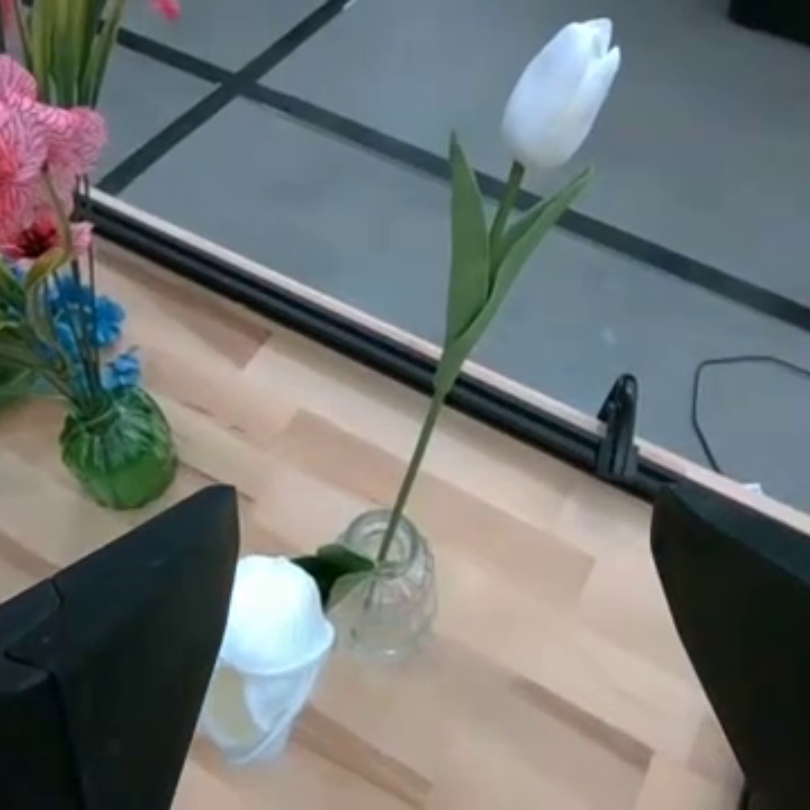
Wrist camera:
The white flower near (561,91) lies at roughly 22 cm from the camera.
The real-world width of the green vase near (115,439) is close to 6 cm.
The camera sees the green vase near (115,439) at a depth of 44 cm.
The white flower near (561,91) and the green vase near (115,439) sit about 33 cm from each other.
